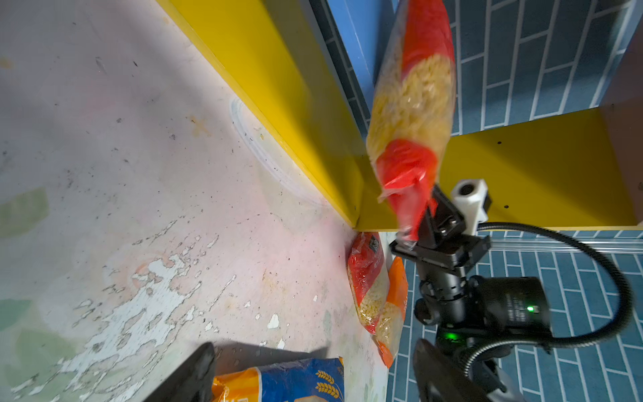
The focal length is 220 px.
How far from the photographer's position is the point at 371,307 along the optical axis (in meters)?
0.522

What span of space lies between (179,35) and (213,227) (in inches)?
6.56

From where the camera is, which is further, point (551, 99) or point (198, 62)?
point (551, 99)

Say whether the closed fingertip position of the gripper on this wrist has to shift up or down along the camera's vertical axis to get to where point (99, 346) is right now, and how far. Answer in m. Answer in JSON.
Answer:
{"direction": "down", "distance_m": 0.030}

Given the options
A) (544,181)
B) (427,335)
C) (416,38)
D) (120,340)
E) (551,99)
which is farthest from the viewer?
(427,335)

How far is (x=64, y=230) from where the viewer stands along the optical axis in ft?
0.469

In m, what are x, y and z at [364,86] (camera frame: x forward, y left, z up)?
(0.210, -0.048, 0.116)

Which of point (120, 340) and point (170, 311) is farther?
point (170, 311)

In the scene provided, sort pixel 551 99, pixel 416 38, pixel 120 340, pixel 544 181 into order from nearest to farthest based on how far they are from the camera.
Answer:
1. pixel 120 340
2. pixel 416 38
3. pixel 544 181
4. pixel 551 99

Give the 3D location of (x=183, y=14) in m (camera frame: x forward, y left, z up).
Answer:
(0.198, 0.113, 0.168)

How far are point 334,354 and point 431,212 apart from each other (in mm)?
323

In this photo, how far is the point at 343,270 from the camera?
0.473 metres

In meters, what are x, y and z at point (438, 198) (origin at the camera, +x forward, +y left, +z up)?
(0.256, -0.143, 0.022)

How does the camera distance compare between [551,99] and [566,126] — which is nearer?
[566,126]

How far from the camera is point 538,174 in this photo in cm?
37.3

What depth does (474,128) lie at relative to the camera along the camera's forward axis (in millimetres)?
517

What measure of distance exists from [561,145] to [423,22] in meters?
0.370

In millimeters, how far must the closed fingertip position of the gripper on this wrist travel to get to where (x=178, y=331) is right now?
162

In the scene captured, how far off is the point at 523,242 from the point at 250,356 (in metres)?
0.938

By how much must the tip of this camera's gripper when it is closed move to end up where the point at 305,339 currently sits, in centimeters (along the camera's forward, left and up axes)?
(26.1, 1.0, -12.5)

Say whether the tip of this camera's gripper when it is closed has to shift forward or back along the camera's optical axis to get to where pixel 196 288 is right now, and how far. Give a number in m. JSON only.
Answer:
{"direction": "forward", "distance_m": 0.119}

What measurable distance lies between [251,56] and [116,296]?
0.257 m

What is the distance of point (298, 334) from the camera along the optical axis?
34.1 centimetres

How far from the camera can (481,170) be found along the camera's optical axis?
421 millimetres

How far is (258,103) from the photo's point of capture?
0.882 feet

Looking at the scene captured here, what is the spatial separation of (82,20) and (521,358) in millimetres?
1025

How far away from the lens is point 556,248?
72.2cm
